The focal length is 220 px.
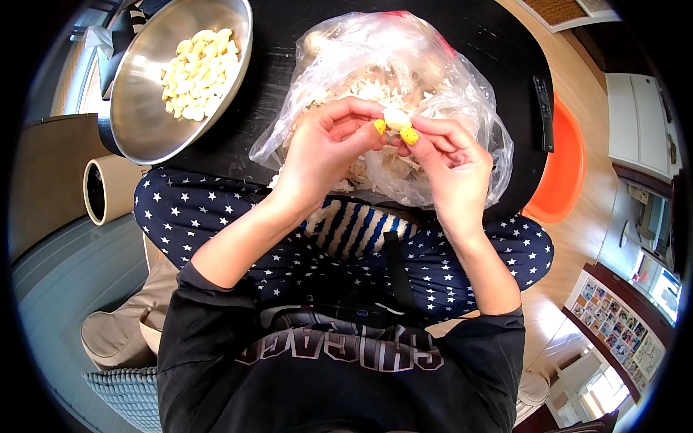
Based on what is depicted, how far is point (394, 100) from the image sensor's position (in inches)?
8.48

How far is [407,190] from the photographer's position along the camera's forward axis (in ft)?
0.81

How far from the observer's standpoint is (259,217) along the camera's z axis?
183mm

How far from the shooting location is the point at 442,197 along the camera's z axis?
17.1 centimetres

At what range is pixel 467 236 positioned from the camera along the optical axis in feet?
0.60

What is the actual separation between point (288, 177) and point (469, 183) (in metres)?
0.15

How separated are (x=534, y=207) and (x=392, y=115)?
0.56 metres

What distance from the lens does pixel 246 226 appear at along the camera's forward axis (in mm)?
192

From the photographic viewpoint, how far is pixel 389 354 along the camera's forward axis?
0.23 m

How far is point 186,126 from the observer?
9.54 inches

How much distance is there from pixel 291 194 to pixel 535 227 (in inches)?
15.12

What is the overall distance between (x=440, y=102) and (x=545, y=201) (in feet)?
1.88

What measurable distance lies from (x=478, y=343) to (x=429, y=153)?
0.807 ft

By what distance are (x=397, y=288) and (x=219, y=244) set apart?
0.29 m

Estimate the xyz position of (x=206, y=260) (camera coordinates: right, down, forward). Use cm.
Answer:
(-16.7, 4.2, 21.8)

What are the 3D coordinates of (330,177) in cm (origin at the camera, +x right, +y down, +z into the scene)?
(-1.4, -3.7, 16.9)

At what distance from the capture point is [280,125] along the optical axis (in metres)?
0.17

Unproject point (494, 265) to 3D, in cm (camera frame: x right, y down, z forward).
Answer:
(16.2, 4.5, 20.6)
